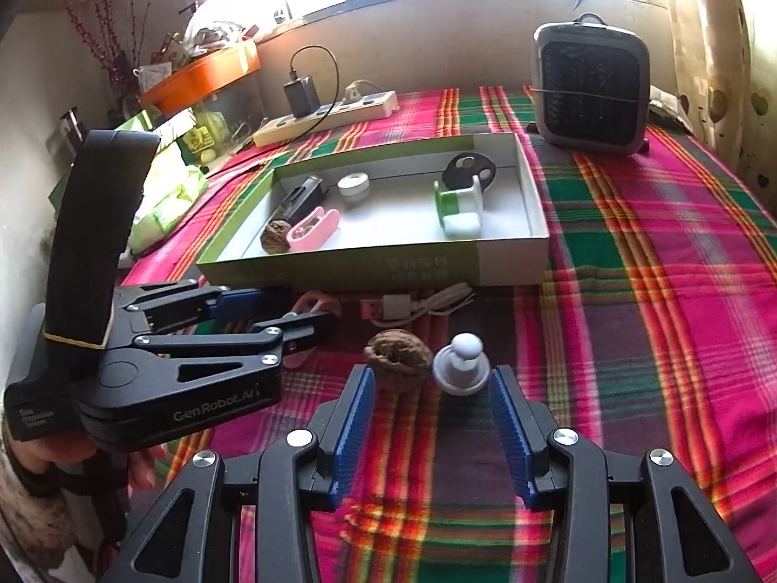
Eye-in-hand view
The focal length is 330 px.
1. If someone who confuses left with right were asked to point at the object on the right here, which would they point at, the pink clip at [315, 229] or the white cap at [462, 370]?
the pink clip
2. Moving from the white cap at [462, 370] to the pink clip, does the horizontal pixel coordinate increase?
no
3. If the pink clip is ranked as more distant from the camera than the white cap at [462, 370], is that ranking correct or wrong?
correct
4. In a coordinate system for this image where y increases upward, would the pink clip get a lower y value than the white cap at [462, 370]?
no
